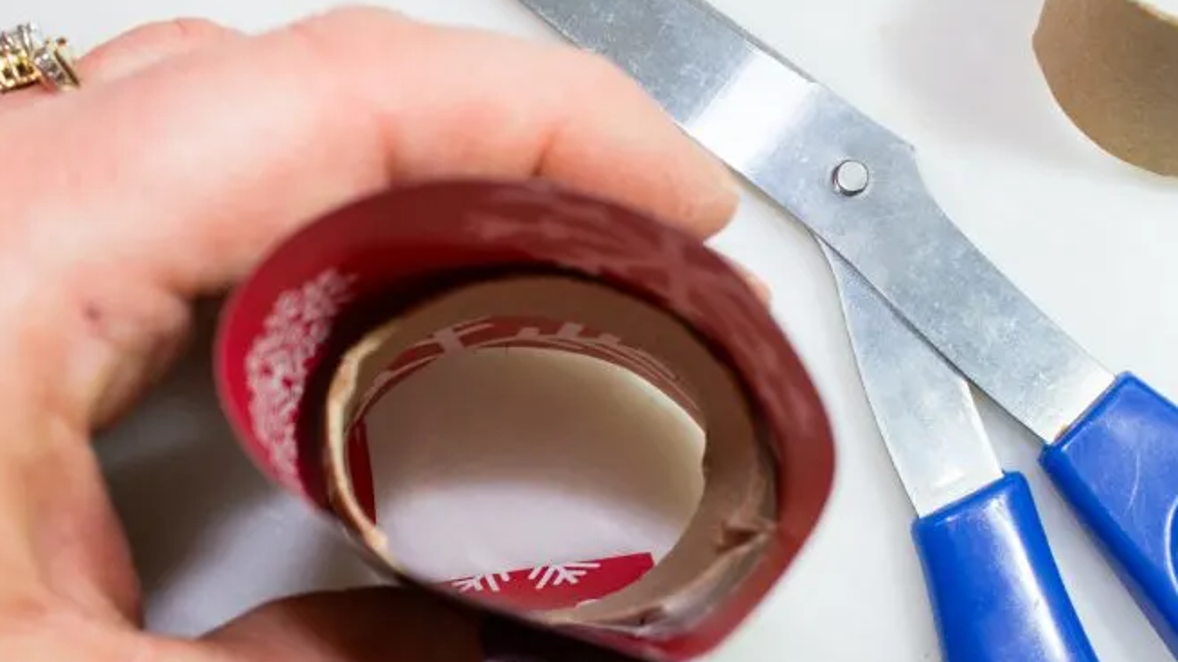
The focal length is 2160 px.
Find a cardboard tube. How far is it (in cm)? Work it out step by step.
Pixel: (644, 333)
Edges: (367, 333), (770, 531)
Span in pixels = √((770 - 367)² + (531 - 333)²) = 449 px
True span ≈ 4.1 cm
Depth = focal length · true span / span in pixels = 2160 · 4.1 / 449 = 19.7 cm
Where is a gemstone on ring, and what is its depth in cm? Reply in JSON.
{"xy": [27, 62], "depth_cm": 22.1}
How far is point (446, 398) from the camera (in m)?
0.233
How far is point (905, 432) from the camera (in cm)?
23.8
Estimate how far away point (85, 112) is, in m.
0.190
